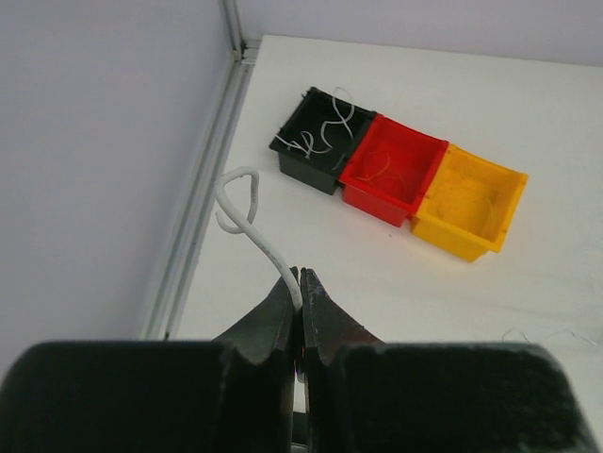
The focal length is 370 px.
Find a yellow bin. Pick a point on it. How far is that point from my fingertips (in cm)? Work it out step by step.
Where the fingertips would meet: pixel (299, 275), depth ~ 14.9 cm
Yellow bin: pixel (464, 216), depth ~ 59.5 cm
Ahead = object depth - fingertip depth = 59.5 - 14.9 = 44.6 cm
Right of the fingertips ~ 26.0 cm
Down from the fingertips ~ -4.3 cm
Total distance = sqrt(ahead**2 + right**2 + down**2) = sqrt(44.6**2 + 26.0**2 + (-4.3)**2) = 51.8 cm
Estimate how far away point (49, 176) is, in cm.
35.7
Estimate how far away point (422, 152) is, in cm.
62.8
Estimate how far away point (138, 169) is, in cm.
50.9
